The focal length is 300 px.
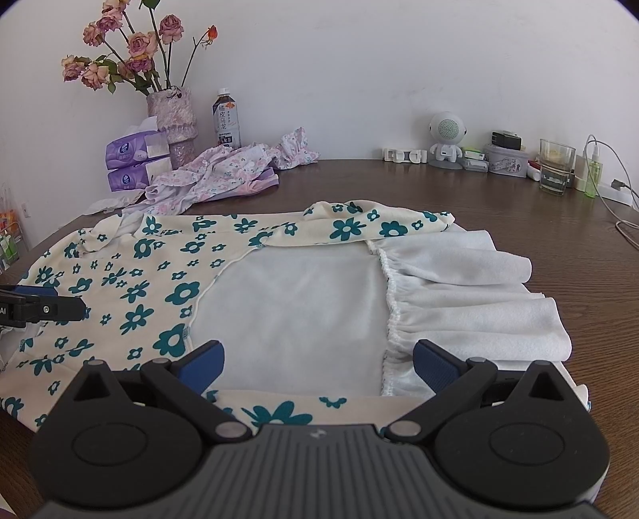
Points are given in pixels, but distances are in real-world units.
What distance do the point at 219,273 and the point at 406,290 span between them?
15.9 cm

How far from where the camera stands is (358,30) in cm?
53.0

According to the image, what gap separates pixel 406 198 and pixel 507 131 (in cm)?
45.7

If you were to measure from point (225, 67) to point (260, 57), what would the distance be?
0.321 feet

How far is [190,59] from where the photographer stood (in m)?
0.591

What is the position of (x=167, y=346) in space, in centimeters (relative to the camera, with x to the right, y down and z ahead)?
(-10.2, 5.1, 17.8)

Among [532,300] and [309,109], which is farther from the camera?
[309,109]

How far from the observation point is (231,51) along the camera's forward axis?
59.0 cm

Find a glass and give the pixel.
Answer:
[556, 165]

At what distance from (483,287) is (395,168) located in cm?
44.3

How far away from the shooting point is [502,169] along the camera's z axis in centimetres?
56.6

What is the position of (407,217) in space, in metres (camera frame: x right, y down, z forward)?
(0.089, -0.054, 0.286)

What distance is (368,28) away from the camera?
1.718 feet

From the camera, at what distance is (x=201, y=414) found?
6.1 cm

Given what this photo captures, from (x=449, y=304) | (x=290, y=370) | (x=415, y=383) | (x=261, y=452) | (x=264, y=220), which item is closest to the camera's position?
(x=261, y=452)

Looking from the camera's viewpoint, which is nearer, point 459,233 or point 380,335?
point 380,335

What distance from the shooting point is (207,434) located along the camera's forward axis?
0.054 meters

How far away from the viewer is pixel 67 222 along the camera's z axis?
97.9 centimetres
